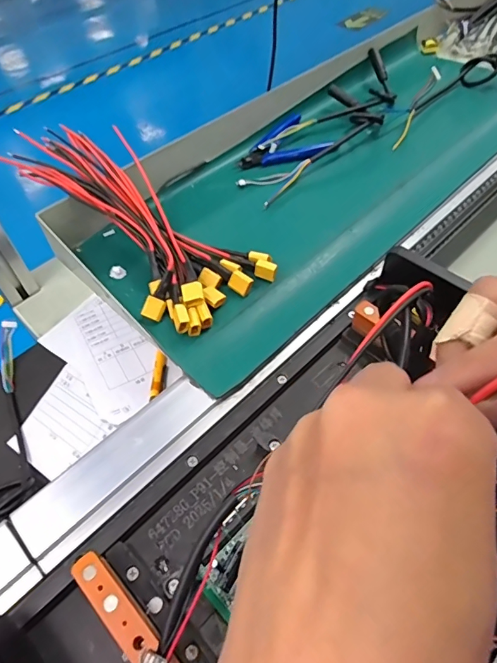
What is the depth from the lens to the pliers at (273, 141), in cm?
51.0
